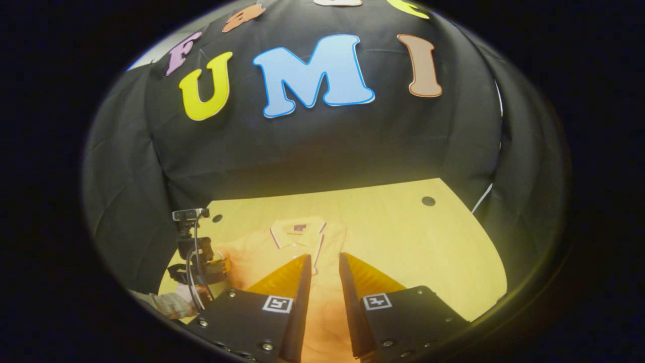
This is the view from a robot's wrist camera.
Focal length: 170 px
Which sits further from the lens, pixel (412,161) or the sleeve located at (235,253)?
Pixel (412,161).
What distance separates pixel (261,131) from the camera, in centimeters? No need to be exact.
~52 cm.
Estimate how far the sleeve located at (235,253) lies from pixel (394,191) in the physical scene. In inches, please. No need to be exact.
~25 in.
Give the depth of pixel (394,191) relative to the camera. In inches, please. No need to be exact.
~24 in.
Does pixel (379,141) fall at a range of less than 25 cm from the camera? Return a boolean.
False
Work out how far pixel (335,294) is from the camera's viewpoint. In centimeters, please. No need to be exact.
~27 cm.
